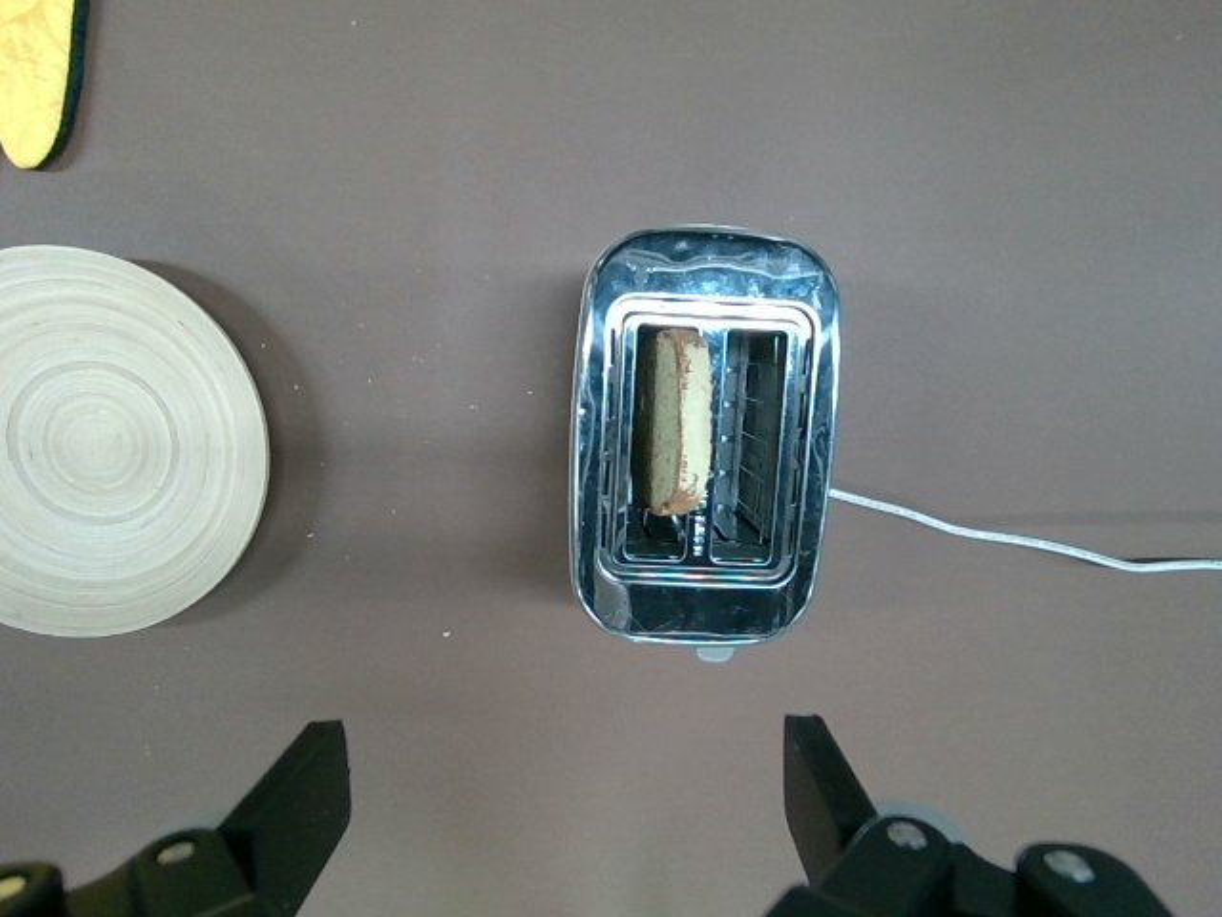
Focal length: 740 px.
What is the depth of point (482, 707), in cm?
63.8
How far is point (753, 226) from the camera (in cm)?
58.7
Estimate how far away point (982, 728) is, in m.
0.656
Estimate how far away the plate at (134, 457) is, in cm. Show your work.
Real size: about 28.8 cm
Opposite edges: (134, 266), (134, 629)
Size in the image = 629 - 266 = 363 px
Depth = focal length * real size / size in the image = 740 * 28.8 / 363 = 58.7 cm
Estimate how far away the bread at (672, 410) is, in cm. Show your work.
Real size: about 10.1 cm
Opposite edges: (672, 329), (672, 514)
Size in the image = 514 - 329 = 185 px
Depth = focal length * real size / size in the image = 740 * 10.1 / 185 = 40.4 cm
